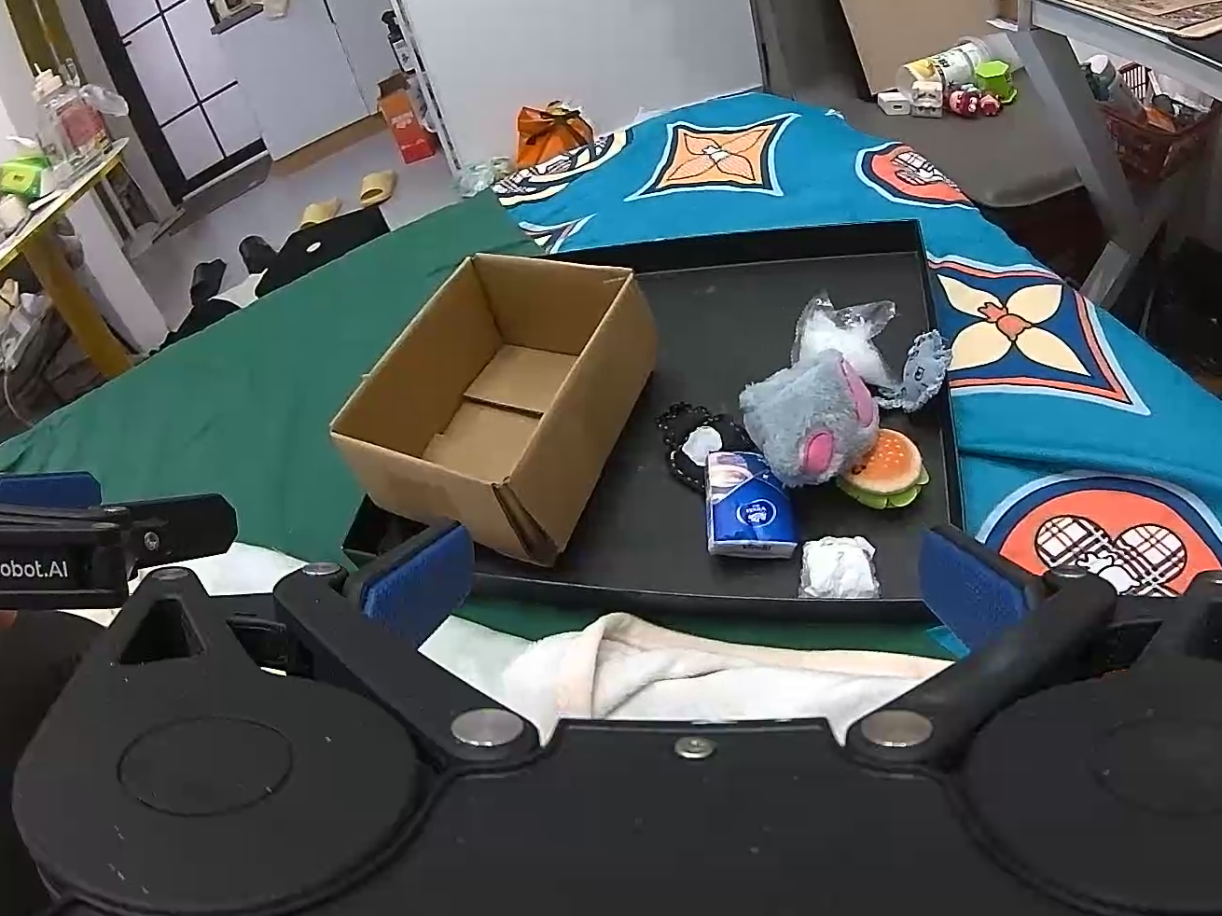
compared to the grey plush toy, the cardboard box at <490, 420> is more to the left in this shot.
Left/right direction to push the cardboard box at <490, 420> to the black tray at <729, 298>: right.
Pushing the black tray at <729, 298> to the grey plush toy moves it, in depth from the camera, closer
